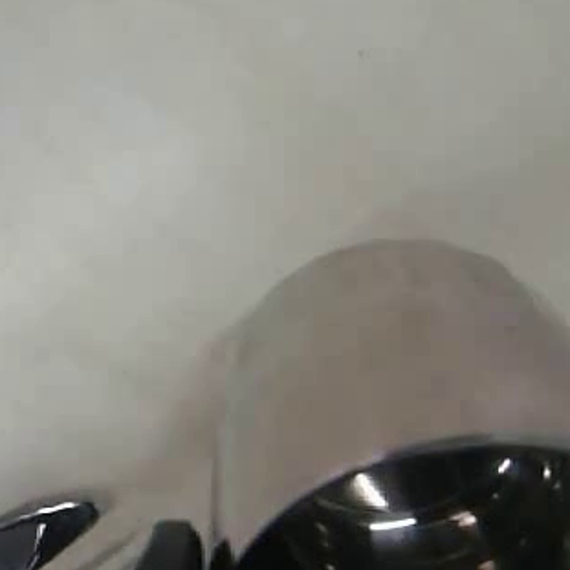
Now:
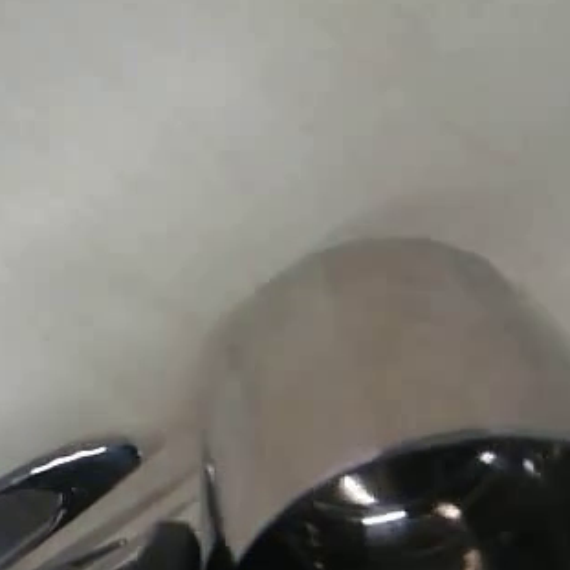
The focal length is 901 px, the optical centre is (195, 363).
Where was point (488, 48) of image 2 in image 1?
[407, 147]
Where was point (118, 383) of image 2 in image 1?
[77, 446]
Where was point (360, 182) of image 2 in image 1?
[296, 264]
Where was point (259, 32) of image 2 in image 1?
[204, 133]
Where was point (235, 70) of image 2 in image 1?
[183, 166]
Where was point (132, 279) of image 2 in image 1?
[91, 351]
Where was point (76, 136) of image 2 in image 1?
[40, 224]
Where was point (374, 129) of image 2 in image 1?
[308, 217]
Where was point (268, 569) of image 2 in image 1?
on the gripper
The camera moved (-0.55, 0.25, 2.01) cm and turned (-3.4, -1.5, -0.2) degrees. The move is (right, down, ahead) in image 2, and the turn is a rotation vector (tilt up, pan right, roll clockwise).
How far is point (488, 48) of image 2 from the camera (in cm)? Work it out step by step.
Same point in image 1: (407, 147)
Lens distortion: small
With the camera's turn undone = (407, 147) rotated by (3.4, 1.5, 0.2) degrees = (437, 89)
Shift in x = 437 - 488 = -51 px
Pixels from centre = 437 - 195 = 242 px
Depth = (focal length * move right - pixels from centre * move ahead) / shift = (901 * (-0.55) - 242 * 2.01) / (-51) = (-495.55 - 486.42) / (-51) = -981.97 / (-51) = 19.3 cm
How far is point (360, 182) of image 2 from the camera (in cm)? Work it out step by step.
Same point in image 1: (296, 264)
Lens distortion: small
With the camera's turn undone = (296, 264) rotated by (3.4, 1.5, 0.2) degrees = (321, 209)
Shift in x = 321 - 360 = -39 px
Pixels from centre = 321 - 195 = 126 px
Depth = (focal length * move right - pixels from centre * move ahead) / shift = (901 * (-0.55) - 126 * 2.01) / (-39) = (-495.55 - 253.26) / (-39) = -748.81 / (-39) = 19.2 cm
